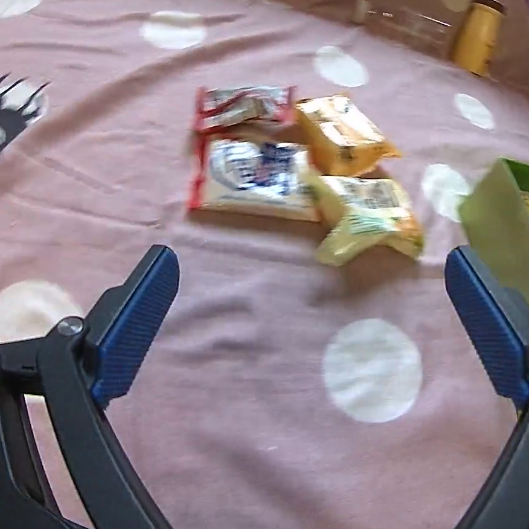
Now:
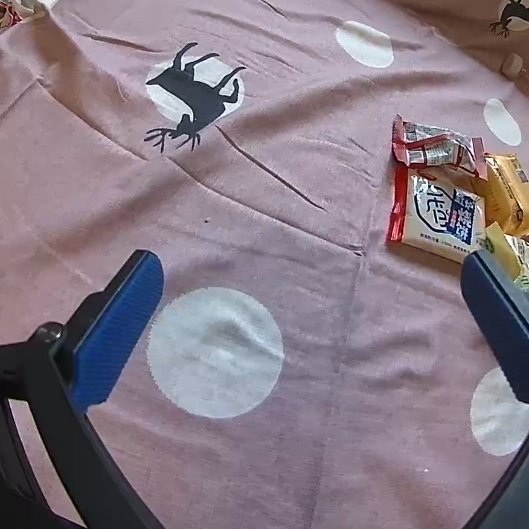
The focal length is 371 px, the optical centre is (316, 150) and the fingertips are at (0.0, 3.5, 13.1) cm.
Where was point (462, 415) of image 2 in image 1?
[314, 382]
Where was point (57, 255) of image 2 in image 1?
out of view
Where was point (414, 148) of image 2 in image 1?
[215, 114]
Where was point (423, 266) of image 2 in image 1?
[235, 228]
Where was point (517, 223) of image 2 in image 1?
[349, 161]
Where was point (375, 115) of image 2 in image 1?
[177, 93]
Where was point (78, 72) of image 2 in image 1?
out of view
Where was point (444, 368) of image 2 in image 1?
[275, 332]
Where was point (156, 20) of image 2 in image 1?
out of view
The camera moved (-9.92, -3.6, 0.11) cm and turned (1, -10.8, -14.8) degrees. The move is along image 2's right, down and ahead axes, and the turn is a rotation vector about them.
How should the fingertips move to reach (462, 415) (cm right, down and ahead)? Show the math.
Match in image 1: (314, 382)
Lens distortion: too large to triangulate
Depth by eye ≈ 18.5 cm
Right of the camera ≈ 9.7 cm
Down from the camera ≈ 17.6 cm
Offset = (right, down, depth) - fingertips = (9.7, 17.6, 18.5) - (0.0, 3.5, 13.1) = (9.7, 14.1, 5.4) cm
Between the fingers? no
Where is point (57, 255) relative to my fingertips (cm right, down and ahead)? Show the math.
Match in image 1: out of view, so can't triangulate
Depth by eye ≈ 15.0 cm
Right of the camera ≈ -13.2 cm
Down from the camera ≈ 5.4 cm
Offset = (right, down, depth) - fingertips = (-13.2, 5.4, 15.0) - (0.0, 3.5, 13.1) = (-13.2, 1.9, 1.9) cm
Between the fingers? no
